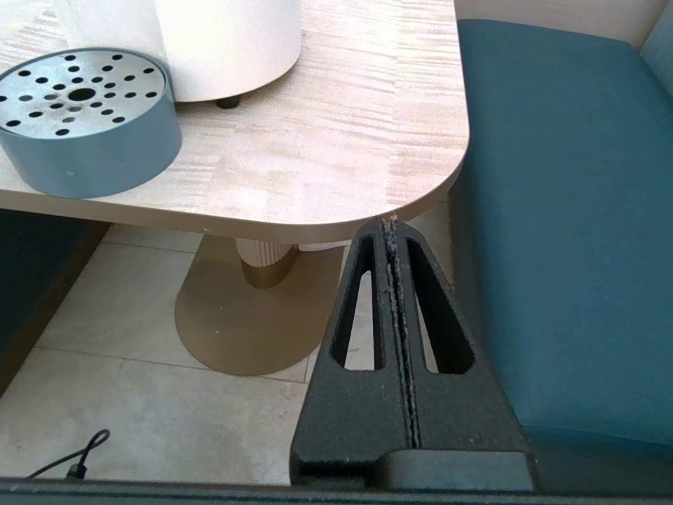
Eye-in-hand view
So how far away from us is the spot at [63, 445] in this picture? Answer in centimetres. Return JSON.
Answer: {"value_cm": 83.6}
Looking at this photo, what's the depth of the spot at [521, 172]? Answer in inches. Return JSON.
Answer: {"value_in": 29.2}
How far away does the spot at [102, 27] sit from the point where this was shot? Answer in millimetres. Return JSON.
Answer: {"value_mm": 333}
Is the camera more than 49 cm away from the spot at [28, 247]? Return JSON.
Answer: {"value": true}
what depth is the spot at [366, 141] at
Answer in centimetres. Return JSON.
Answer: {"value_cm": 35.4}
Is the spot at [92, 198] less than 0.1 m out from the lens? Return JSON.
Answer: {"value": false}
